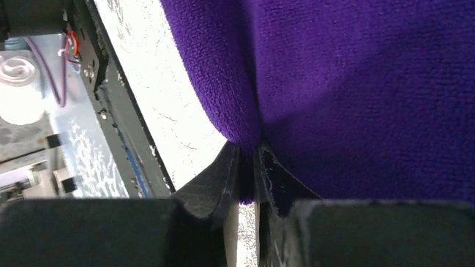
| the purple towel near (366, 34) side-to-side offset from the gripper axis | right 0.035 m |
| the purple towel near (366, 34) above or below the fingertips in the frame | above |
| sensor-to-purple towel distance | 0.093 m |
